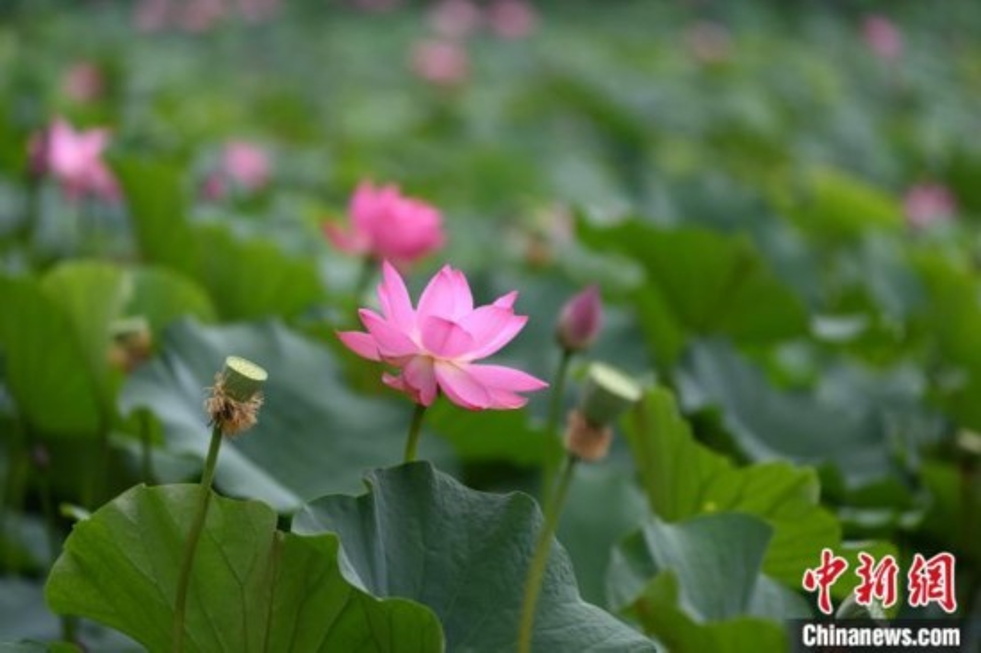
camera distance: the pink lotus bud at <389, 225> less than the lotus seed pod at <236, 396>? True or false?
False
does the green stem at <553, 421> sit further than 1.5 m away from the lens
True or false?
True
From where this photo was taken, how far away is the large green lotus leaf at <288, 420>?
About 2.38 m
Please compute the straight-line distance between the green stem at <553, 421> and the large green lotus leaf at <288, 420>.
About 0.33 m
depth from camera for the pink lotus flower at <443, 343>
About 1.84 m
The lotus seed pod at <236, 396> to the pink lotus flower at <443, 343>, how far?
About 0.18 m
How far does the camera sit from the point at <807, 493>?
About 2.21 m
